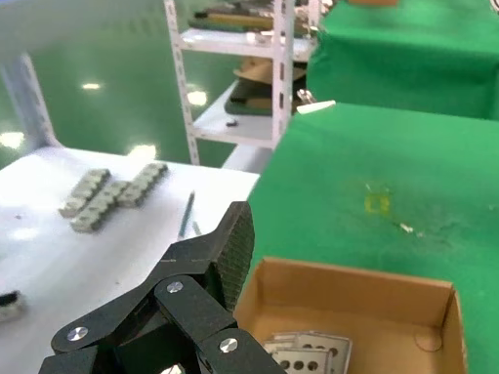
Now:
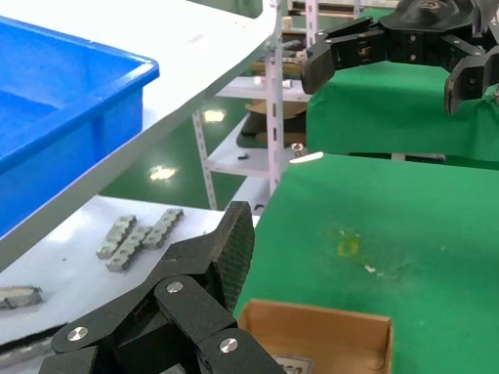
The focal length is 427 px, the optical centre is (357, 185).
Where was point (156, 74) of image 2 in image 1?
out of view
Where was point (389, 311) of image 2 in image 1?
[438, 274]
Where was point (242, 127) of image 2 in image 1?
[231, 93]
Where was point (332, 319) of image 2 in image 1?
[375, 284]
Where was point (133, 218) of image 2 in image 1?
[106, 172]
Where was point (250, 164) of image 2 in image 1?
[240, 131]
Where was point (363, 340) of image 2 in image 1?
[414, 312]
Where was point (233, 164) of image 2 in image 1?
[221, 131]
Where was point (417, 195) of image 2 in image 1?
[451, 149]
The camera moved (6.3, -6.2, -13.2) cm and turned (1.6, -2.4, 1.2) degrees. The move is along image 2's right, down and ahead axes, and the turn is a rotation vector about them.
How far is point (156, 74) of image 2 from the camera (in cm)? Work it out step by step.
Match in image 1: out of view, so can't triangulate
Estimated depth ≈ 38.0 cm
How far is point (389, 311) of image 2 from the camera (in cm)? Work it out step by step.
Match in image 1: (438, 274)
Lens distortion: small
With the camera's turn undone = (438, 274) rotated by (-1.6, 2.4, -1.2) degrees = (459, 285)
Disparity in x = 459 - 389 = 70 px
Pixels from centre = 459 - 357 = 102 px
Depth = (focal length · move right - pixels from centre · move ahead) / disparity = (427 · 6.3 - 102 · (-13.2)) / 70 = (2690.1 - (-1346.4)) / 70 = 4036.5 / 70 = 57.7 cm
